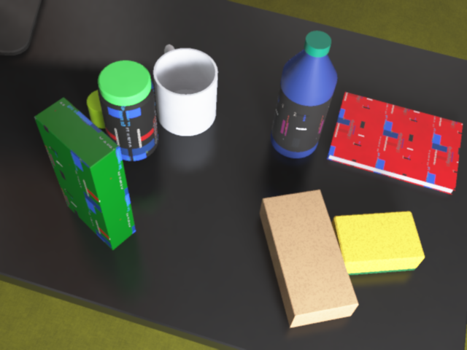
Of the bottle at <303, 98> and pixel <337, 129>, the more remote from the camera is pixel <337, 129>.
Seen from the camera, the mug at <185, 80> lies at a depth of 85.9 cm.
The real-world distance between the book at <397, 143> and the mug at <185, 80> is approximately 32.0 cm.
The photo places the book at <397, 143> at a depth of 83.5 cm.
